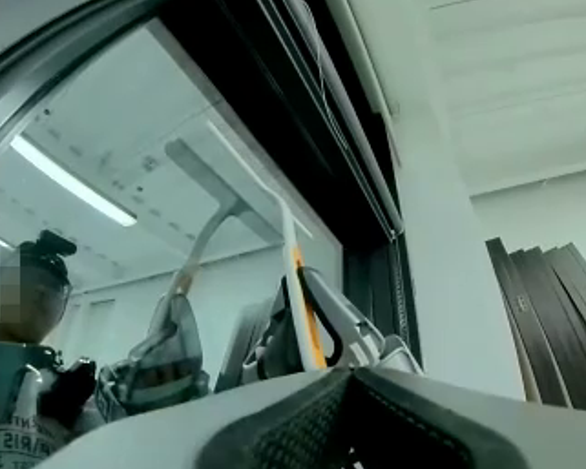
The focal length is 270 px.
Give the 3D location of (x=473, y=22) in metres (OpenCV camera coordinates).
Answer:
(0.839, -1.069, 0.975)

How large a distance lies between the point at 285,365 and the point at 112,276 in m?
4.789

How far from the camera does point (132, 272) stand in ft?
12.505

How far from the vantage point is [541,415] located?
0.160 feet

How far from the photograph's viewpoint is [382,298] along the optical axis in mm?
704

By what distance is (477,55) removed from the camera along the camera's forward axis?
43.57 inches

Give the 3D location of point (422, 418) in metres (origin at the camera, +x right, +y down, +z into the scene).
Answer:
(0.034, 0.052, 0.063)

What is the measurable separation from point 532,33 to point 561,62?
0.291 meters

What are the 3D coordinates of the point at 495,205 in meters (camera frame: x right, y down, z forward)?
(1.466, -0.222, 1.672)

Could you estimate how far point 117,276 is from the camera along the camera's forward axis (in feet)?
13.097

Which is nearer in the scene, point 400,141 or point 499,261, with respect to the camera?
point 499,261

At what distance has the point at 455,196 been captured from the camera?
0.805 m

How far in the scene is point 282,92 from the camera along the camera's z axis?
1.471ft

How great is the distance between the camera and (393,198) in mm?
904

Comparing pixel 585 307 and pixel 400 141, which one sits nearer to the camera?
pixel 585 307

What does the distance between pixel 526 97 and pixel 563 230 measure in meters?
0.931

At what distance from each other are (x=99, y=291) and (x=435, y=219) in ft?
17.865

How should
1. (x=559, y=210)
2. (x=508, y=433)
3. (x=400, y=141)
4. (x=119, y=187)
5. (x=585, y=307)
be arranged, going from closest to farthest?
(x=508, y=433), (x=585, y=307), (x=400, y=141), (x=559, y=210), (x=119, y=187)

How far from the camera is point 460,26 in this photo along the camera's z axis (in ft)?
3.310

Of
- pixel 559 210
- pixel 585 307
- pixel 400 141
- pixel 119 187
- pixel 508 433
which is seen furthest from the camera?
pixel 119 187

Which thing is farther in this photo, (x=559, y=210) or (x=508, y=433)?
(x=559, y=210)

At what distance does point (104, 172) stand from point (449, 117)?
262.7 cm

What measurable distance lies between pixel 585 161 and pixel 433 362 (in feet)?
7.228
